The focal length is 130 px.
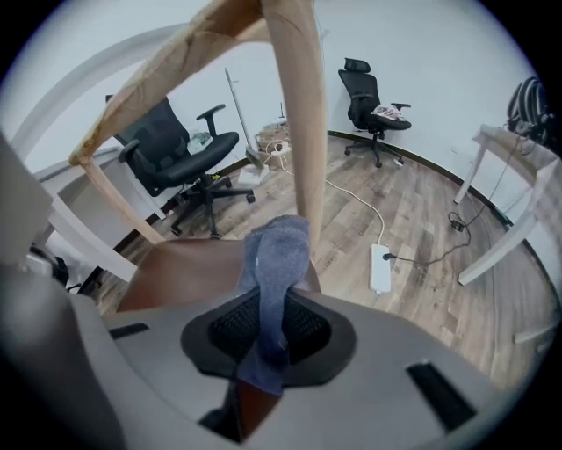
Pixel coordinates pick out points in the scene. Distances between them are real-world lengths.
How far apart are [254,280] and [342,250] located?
24.50 inches

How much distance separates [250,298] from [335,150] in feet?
5.787

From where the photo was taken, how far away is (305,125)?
0.214ft

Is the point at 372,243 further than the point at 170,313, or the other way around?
the point at 372,243

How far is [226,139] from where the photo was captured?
62.6 cm

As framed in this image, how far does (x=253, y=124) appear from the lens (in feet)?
4.043

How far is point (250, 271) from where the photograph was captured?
10.1cm

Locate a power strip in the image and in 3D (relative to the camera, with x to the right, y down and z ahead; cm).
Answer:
[379, 269], at (46.4, 19.9, 48.4)

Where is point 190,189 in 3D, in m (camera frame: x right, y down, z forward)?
(-0.833, -0.344, 1.143)

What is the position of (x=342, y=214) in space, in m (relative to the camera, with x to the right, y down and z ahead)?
(0.402, -0.059, 0.750)

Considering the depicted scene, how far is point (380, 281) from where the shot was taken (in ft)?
1.484

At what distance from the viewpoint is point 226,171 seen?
1.332 meters

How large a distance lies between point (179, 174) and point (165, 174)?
6.5 centimetres

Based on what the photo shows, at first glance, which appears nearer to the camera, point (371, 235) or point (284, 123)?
point (371, 235)

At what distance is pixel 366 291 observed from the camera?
46.0 cm

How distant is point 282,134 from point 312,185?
144.2 centimetres

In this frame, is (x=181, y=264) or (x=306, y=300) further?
(x=181, y=264)

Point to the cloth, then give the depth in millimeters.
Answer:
[276, 256], 98 millimeters

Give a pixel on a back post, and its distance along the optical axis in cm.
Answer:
[299,105], 5.8 cm

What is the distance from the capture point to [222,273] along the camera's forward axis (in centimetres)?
18.3
